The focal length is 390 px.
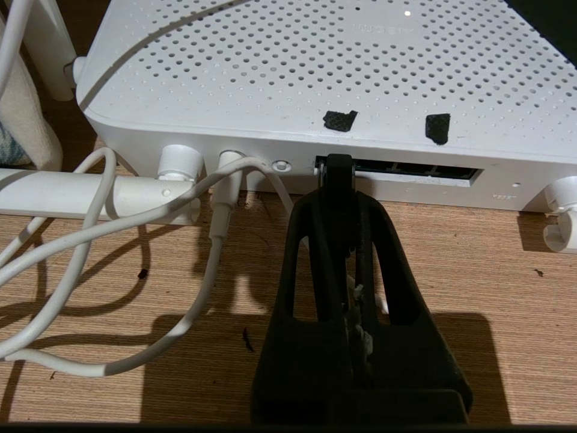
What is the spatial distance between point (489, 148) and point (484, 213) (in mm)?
37

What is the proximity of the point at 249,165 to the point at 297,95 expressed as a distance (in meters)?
0.027

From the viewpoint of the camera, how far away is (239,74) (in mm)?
128

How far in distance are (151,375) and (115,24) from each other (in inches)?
4.64

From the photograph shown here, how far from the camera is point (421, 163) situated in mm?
122

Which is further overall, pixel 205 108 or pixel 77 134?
pixel 77 134

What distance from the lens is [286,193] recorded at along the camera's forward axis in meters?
0.137

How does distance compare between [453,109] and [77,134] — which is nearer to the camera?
[453,109]

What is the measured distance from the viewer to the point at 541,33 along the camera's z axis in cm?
13.3

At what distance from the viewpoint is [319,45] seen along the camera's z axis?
13.3cm

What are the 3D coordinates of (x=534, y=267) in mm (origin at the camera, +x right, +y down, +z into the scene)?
(87, 18, 134)

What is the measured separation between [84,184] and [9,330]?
0.052 metres

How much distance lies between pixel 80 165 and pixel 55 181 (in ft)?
0.062

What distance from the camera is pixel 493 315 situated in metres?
0.126

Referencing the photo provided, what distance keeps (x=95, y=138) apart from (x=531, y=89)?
16.0 cm

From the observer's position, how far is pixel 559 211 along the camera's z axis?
0.402ft

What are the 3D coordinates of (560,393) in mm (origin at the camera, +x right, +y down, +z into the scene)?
(84, 54, 114)

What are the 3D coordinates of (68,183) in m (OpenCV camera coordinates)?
(-0.068, -0.010, 0.121)

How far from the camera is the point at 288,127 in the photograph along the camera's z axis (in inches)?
4.69

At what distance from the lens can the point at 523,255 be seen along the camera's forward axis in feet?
0.446
